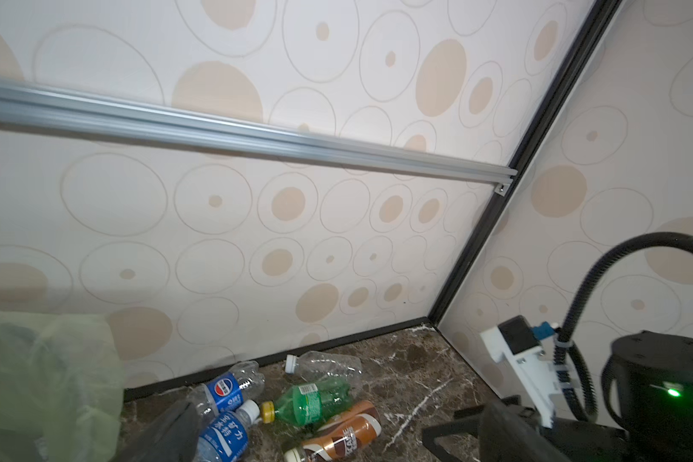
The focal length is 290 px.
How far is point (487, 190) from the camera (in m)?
0.697
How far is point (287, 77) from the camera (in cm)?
36.3
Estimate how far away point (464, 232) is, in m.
0.751
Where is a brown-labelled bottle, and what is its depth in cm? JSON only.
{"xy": [351, 429], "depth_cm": 46.8}
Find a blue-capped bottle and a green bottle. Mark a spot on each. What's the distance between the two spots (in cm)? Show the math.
Blue-capped bottle: pixel (237, 386), depth ≈ 47.8 cm
Green bottle: pixel (317, 401), depth ≈ 49.2 cm
Difference across the image ≈ 13.5 cm
Depth difference = 49.2 - 47.8 = 1.4 cm
Straight-line distance = √(difference across the image² + depth difference²) = √(13.5² + 1.4²) = 13.6 cm
